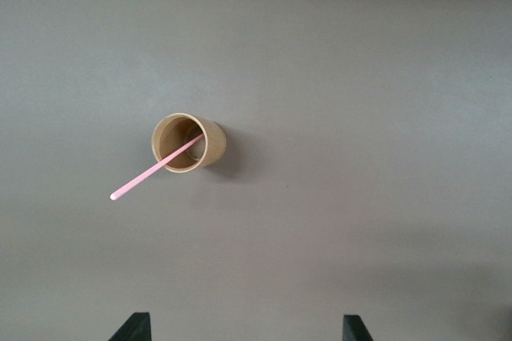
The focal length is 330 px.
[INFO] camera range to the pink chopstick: 418 millimetres
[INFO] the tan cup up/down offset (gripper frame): 136 millimetres up
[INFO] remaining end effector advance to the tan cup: 368 millimetres
